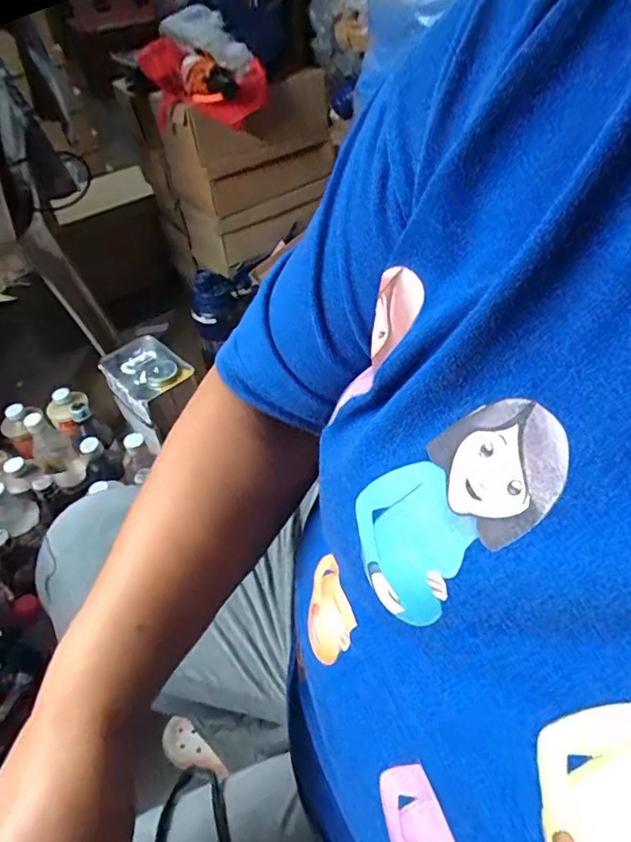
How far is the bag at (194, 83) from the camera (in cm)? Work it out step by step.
Opposite edges: (141, 72), (265, 72)
True size: about 23.1 cm
Size in pixels = 265 - 141 = 124 px
Focal length: about 520 px
Depth = focal length * true size / size in pixels = 520 * 23.1 / 124 = 96.9 cm
